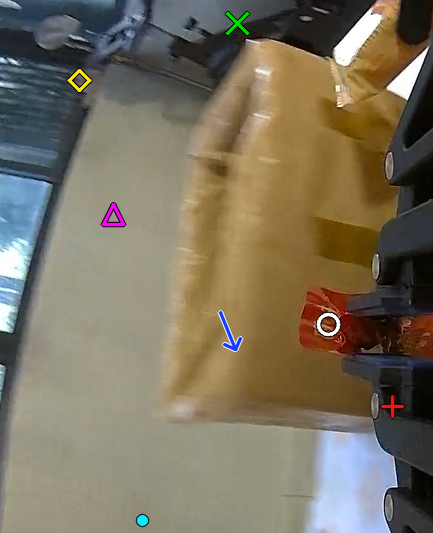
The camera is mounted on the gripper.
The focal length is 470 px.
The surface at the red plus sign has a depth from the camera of 0.09 m.
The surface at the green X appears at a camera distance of 1.82 m.
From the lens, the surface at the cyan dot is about 1.27 m away.
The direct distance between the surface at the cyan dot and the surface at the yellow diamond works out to 1.82 m.
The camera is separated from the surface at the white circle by 0.15 m.
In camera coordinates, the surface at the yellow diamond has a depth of 1.98 m.
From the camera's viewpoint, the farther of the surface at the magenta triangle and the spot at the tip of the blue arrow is the surface at the magenta triangle.
